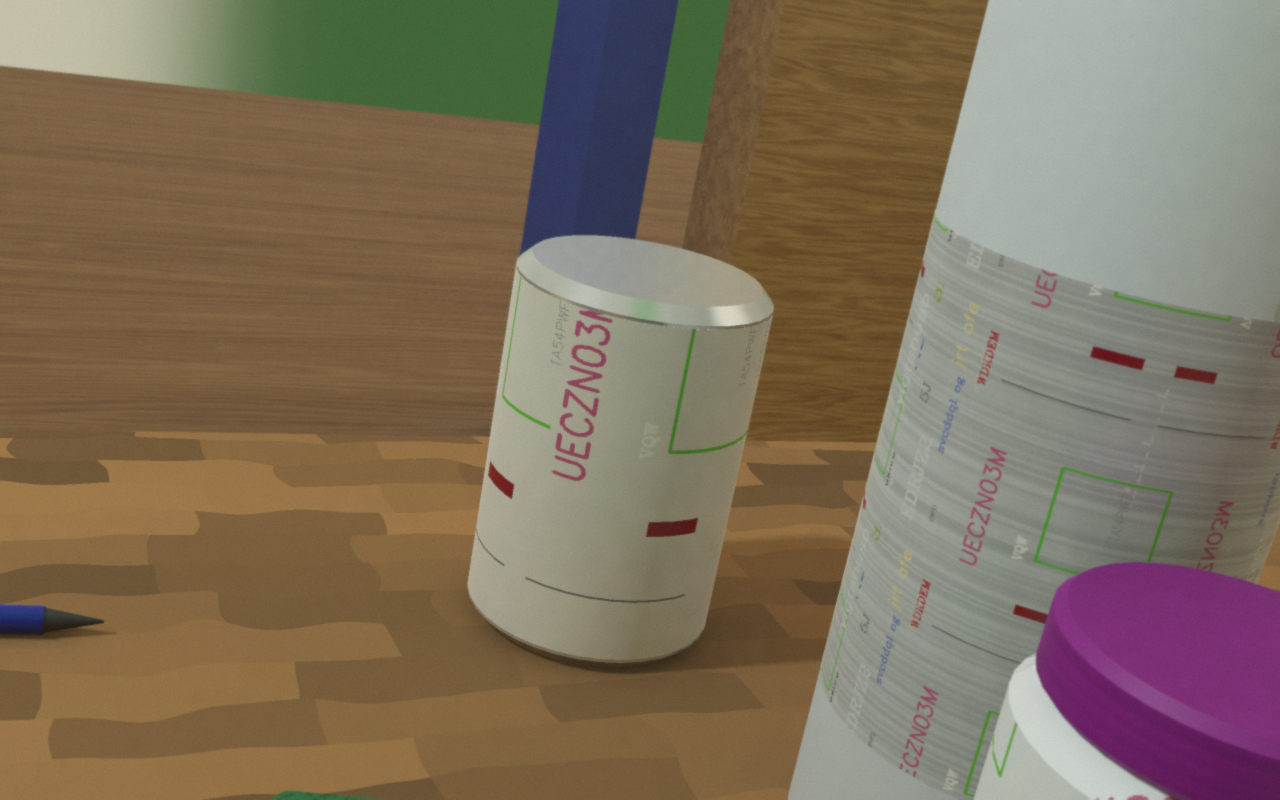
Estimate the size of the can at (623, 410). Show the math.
Real size ~ 12.5 cm
Opposite edges: (581, 664), (652, 242)
Size in pixels = sqrt((652 - 581)**2 + (664 - 242)**2) = 428 px
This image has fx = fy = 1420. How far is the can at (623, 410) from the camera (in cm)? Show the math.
Distance from the camera = focal length * real size / size in pixels = 1420 * 12.5 / 428 = 41.5 cm
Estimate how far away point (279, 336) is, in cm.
245.0
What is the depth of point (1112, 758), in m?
0.223
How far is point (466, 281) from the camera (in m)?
2.967
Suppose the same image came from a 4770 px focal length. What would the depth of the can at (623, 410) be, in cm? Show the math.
Distance from the camera = focal length * real size / size in pixels = 4770 * 12.5 / 428 = 139.3 cm
